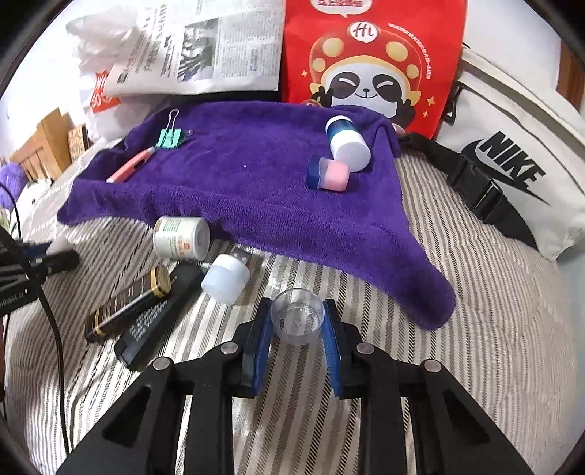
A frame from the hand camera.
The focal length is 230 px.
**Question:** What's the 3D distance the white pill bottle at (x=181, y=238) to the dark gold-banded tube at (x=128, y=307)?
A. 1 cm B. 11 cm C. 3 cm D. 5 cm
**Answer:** D

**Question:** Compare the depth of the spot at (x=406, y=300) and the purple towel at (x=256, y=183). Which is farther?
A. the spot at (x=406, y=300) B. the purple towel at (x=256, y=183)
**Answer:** B

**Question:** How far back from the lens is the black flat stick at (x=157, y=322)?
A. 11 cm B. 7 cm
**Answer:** A

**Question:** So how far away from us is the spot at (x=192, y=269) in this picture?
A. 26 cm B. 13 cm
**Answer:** B

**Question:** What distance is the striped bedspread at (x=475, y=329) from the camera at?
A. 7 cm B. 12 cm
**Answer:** B

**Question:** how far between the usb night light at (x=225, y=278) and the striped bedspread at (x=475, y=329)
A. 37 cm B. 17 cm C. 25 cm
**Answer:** B

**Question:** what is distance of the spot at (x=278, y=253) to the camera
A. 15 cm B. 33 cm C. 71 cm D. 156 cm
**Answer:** A

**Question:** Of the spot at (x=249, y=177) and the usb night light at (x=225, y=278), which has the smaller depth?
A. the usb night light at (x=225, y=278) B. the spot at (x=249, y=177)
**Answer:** A

